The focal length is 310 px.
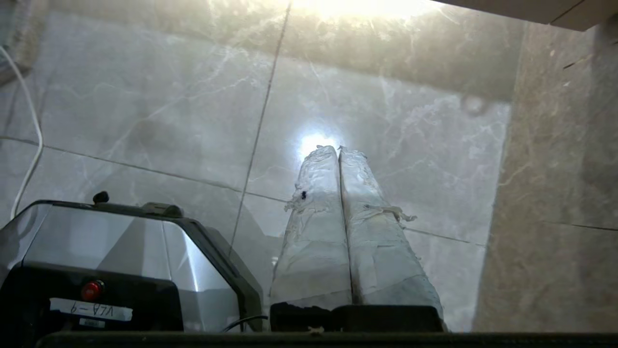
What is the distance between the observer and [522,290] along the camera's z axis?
56.3 cm

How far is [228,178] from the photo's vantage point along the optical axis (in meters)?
0.713

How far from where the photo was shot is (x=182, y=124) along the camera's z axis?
723 millimetres

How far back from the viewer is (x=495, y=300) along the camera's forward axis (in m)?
0.627

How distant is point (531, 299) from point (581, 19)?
0.473 m

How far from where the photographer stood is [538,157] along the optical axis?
59.3 centimetres

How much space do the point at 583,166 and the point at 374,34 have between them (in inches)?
19.34

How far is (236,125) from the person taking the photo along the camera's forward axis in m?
0.722

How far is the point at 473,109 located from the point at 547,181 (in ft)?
0.765

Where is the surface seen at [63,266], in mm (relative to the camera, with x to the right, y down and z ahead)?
(-369, 135, 463)

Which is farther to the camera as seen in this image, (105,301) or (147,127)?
(147,127)

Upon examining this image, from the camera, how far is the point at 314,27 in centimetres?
73.7

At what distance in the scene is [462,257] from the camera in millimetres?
692

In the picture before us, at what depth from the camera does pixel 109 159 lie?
28.26 inches

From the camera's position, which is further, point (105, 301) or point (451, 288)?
point (451, 288)

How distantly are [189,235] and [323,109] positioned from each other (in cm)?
40.9

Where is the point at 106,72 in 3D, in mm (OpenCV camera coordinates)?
(-482, -244, 734)

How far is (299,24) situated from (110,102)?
48.2 centimetres

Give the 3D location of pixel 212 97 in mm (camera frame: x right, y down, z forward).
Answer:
(-228, -181, 727)

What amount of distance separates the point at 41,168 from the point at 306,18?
27.97 inches

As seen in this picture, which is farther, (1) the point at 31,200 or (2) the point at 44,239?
(1) the point at 31,200
